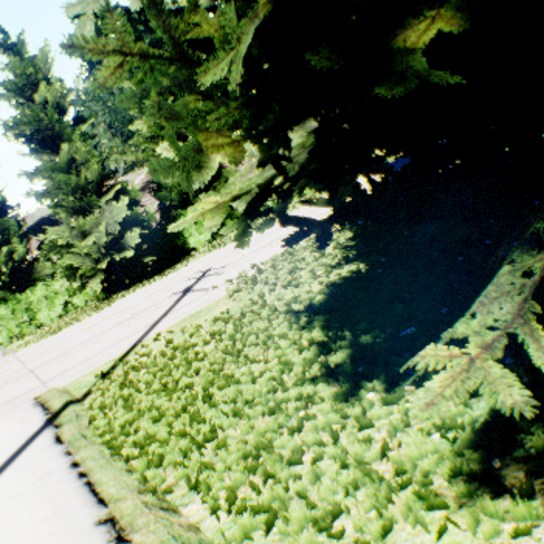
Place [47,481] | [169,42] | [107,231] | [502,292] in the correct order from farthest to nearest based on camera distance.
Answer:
[107,231], [47,481], [169,42], [502,292]

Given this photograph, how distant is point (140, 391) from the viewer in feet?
18.6

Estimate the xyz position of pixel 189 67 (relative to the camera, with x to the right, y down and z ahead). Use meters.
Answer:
(-0.29, -0.71, 1.66)

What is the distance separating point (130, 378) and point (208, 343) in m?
1.09

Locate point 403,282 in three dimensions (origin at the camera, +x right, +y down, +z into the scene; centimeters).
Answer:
(131, 10, 540)

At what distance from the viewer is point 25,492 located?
3979 mm

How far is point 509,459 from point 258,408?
6.01 ft

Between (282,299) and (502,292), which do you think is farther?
(282,299)

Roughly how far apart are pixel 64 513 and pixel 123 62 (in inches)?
123

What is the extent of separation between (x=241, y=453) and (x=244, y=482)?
0.32 meters

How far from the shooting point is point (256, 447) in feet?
10.9

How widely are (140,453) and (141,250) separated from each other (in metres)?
22.5

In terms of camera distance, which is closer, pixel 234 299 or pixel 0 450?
pixel 0 450

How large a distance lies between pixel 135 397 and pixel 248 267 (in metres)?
6.54

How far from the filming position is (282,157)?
1.79 m

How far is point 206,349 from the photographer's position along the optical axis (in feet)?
20.7

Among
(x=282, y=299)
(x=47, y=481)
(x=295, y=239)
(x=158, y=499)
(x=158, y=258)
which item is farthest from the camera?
(x=158, y=258)

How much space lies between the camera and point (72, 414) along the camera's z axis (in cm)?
560

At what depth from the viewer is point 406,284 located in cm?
538

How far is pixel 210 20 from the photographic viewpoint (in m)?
1.58

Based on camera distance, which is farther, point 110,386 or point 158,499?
point 110,386

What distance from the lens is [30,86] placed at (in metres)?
19.0

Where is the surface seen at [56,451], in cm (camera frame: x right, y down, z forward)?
(-209, 173, 462)
